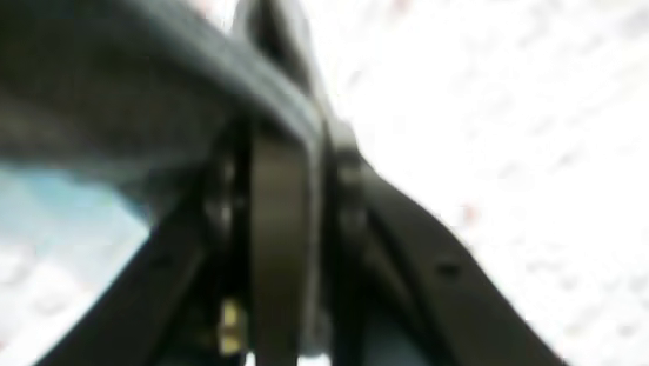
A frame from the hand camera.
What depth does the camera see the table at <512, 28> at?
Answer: Around 32.4 centimeters
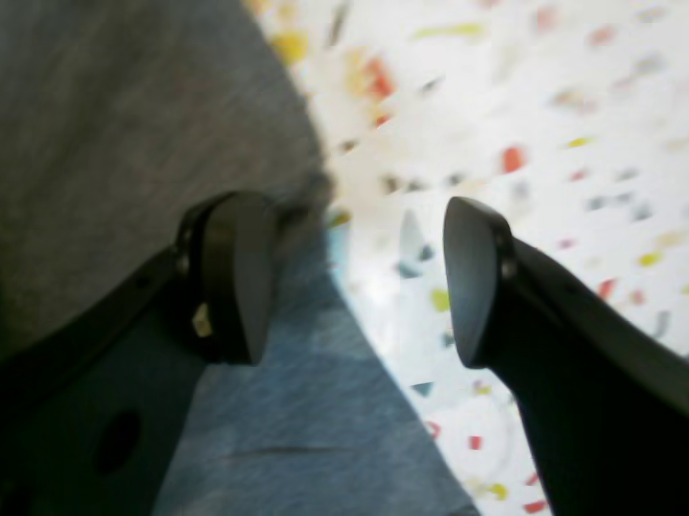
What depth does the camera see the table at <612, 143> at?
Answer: Around 16.5 centimeters
